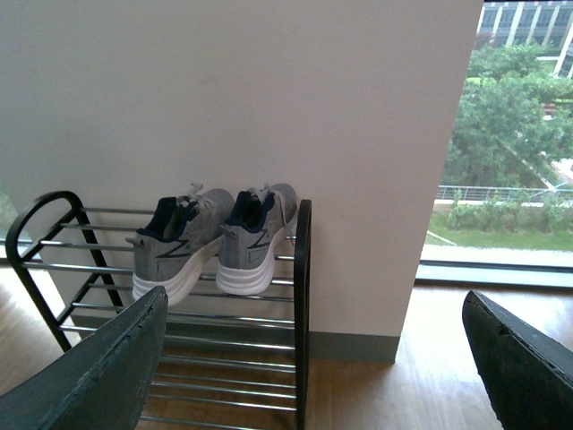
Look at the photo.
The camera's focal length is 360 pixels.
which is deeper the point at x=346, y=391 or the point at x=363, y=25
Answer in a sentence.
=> Looking at the point at x=346, y=391 and the point at x=363, y=25, the one further back is the point at x=346, y=391.
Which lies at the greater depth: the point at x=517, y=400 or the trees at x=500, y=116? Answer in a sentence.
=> Seen from the camera, of the point at x=517, y=400 and the trees at x=500, y=116 the further one is the trees at x=500, y=116.
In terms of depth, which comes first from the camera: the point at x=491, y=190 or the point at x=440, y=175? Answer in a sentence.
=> Checking the point at x=491, y=190 against the point at x=440, y=175, the one with less depth is the point at x=440, y=175.
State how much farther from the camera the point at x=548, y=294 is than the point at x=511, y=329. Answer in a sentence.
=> The point at x=548, y=294 sits deeper in the scene than the point at x=511, y=329, by 114.7 centimetres.
